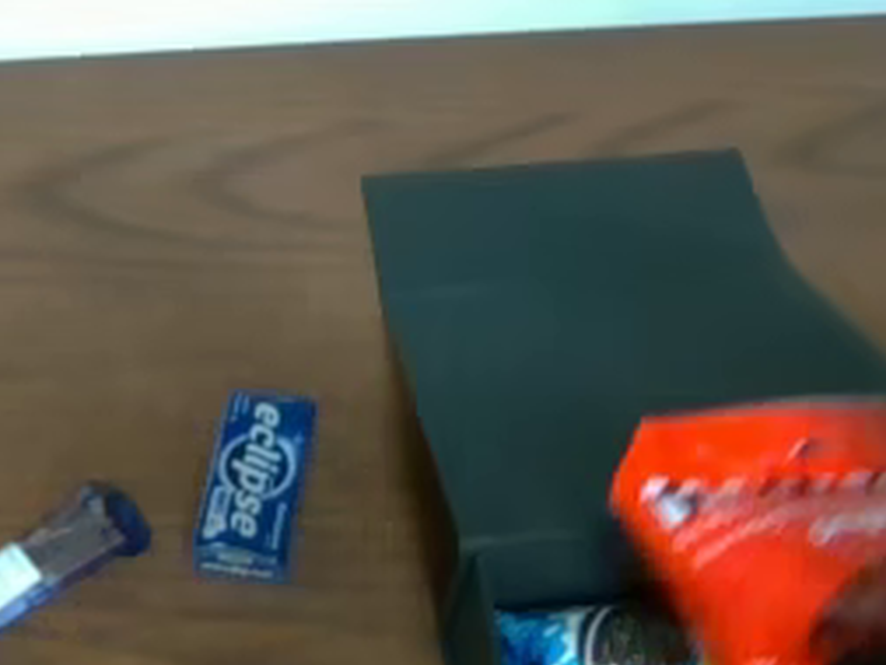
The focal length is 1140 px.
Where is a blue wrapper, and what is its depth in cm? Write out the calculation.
Position in the image: (260, 456)
Edge pixels: (238, 575), (271, 393)
Apparent size = sqrt((271 - 238)^2 + (575 - 393)^2) = 185 px
Actual size ≈ 8.0 cm
Depth = focal length * actual size / apparent size = 1140 * 8.0 / 185 = 49.3 cm
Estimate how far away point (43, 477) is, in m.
0.487
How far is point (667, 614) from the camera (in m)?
0.404
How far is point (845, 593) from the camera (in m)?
0.282
